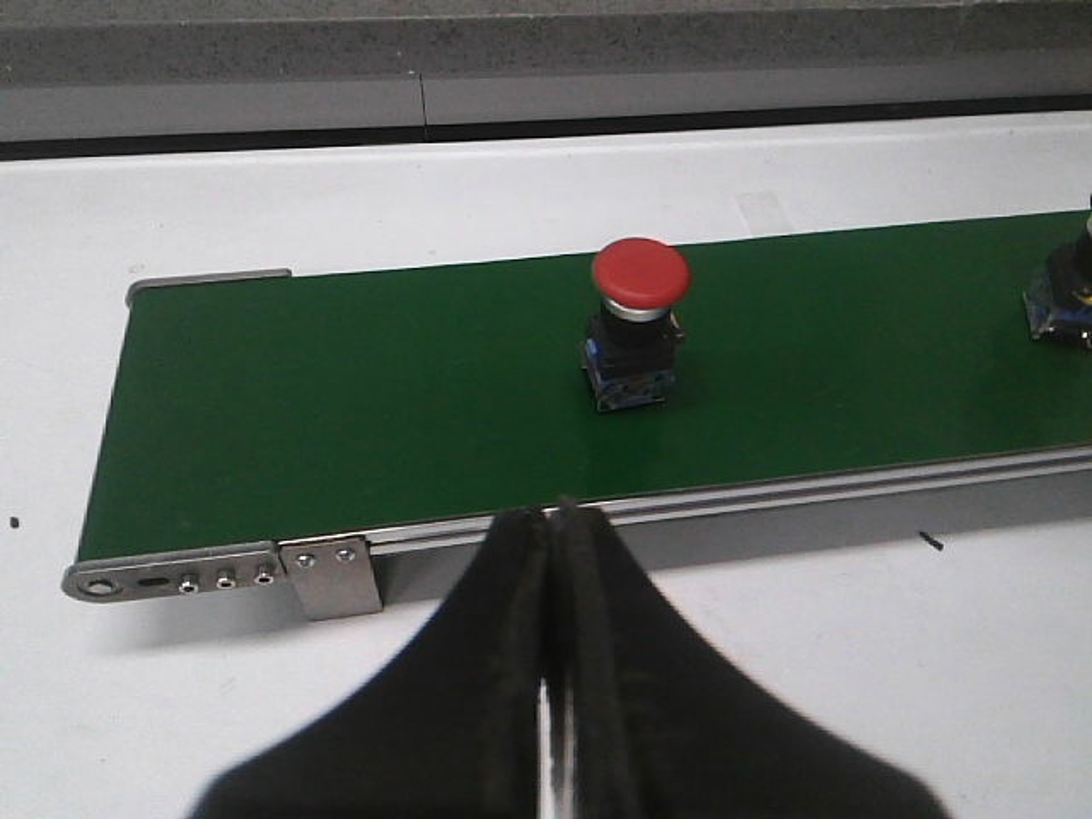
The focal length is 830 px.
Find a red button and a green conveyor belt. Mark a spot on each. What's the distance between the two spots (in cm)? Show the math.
Red button: pixel (642, 273), depth ≈ 32.2 cm
Green conveyor belt: pixel (285, 408), depth ≈ 36.9 cm
Offset across the image ≈ 16.1 cm
Depth offset = 36.9 - 32.2 = 4.7 cm
Distance = √(offset across the image² + depth offset²) = √(16.1² + 4.7²) = 16.8 cm
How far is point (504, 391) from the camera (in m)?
0.38
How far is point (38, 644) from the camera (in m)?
0.37
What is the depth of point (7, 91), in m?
0.54
